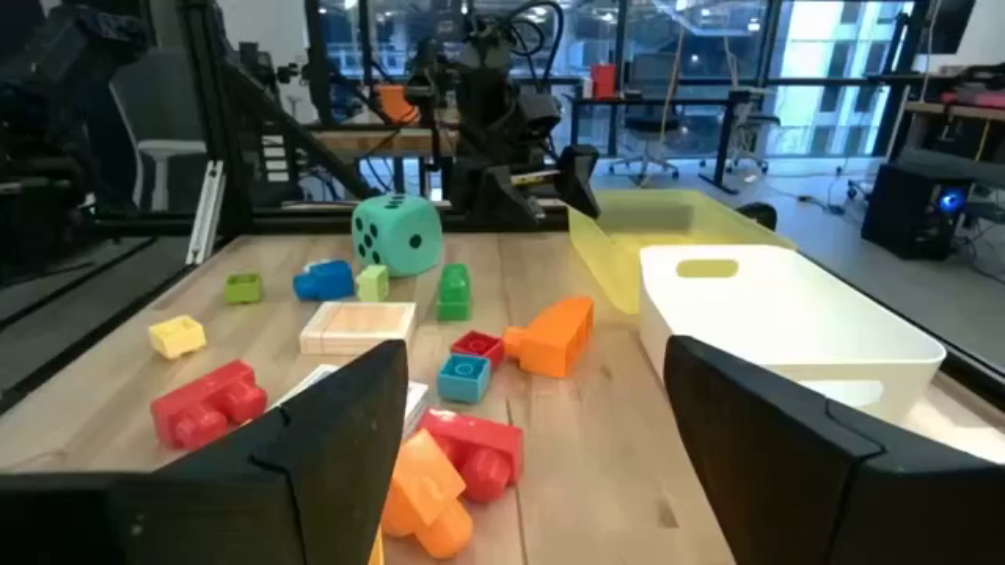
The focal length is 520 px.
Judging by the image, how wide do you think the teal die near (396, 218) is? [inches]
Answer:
4.1 in
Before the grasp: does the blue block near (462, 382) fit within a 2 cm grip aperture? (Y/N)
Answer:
N
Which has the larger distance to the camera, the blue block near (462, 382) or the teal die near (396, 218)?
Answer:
the teal die
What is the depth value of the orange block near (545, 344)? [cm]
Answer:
40.3 cm
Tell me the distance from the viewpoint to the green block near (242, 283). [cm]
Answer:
52.5 cm
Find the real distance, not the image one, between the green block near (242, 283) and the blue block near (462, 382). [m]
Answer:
0.291 m
